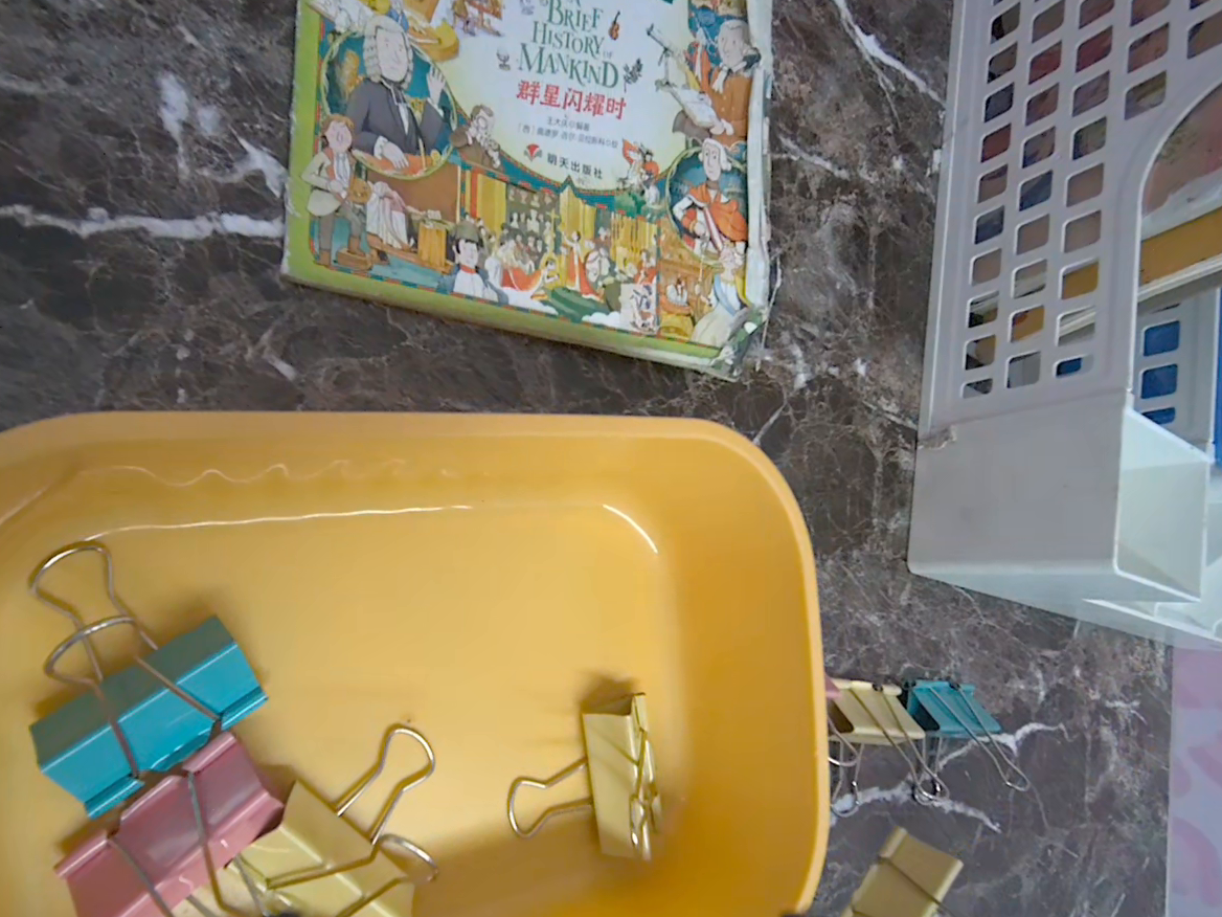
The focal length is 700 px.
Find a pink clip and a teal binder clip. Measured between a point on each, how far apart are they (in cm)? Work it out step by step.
Pink clip: at (240, 808), depth ≈ 18.3 cm
Teal binder clip: at (149, 712), depth ≈ 17.8 cm
Difference in the image plane ≈ 3.2 cm
Depth difference = 18.3 - 17.8 = 0.5 cm
Straight-line distance = √(difference in the image plane² + depth difference²) = √(3.2² + 0.5²) = 3.2 cm
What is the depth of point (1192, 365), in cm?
33.3
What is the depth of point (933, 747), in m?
0.364
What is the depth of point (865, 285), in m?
0.344
